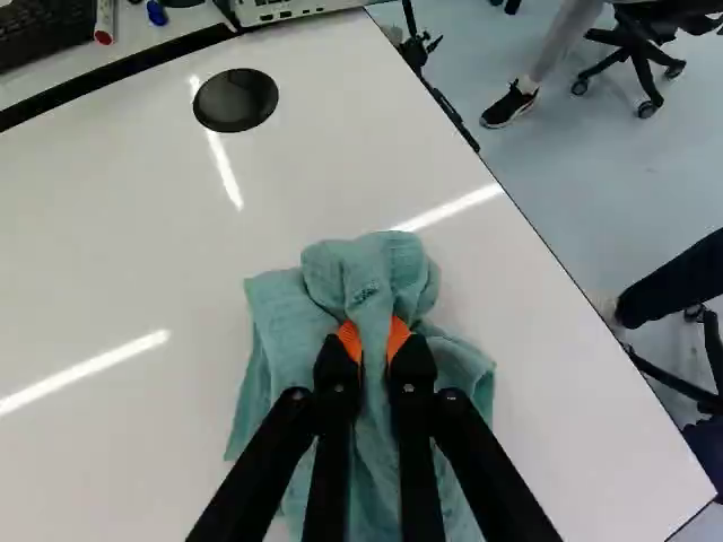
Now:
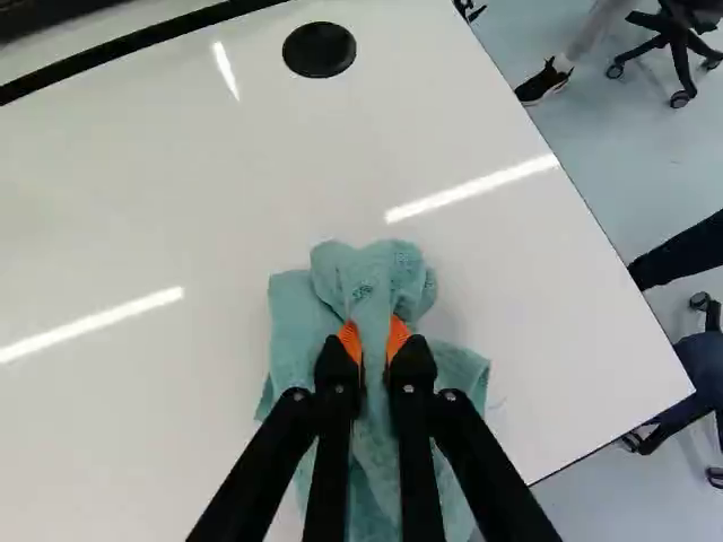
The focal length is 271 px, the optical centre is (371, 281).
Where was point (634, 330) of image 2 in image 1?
[629, 418]
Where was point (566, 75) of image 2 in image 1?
[532, 95]
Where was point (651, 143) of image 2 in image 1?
[623, 155]
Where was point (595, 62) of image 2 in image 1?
[560, 81]
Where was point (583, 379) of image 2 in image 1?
[572, 495]
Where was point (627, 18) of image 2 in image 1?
[586, 36]
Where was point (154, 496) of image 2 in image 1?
out of view
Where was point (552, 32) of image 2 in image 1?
[514, 55]
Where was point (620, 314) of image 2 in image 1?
[610, 398]
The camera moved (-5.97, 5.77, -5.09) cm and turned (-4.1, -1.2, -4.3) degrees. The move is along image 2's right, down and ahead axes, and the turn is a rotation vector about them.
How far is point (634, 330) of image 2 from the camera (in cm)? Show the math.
In image 1: (629, 418)
Lens distortion: small
Without the rotation = (629, 418) rotated by (4.1, 1.2, 4.3) degrees = (620, 415)
Shift in y = 415 - 330 = 85 px
Pixels from centre = 415 - 281 = 134 px
Depth = (focal length * move down - pixels from centre * move ahead) / shift = (271 * 5.77 - 134 * (-5.09)) / 85 = (1563.67 - (-682.06)) / 85 = 2245.73 / 85 = 26.4 cm
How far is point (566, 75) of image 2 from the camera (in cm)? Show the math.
In image 1: (532, 95)
Lens distortion: small
Without the rotation = (532, 95) rotated by (4.1, 1.2, 4.3) degrees = (564, 76)
Shift in x = 564 - 566 = -2 px, too small to triangulate
Depth: about 120.3 cm
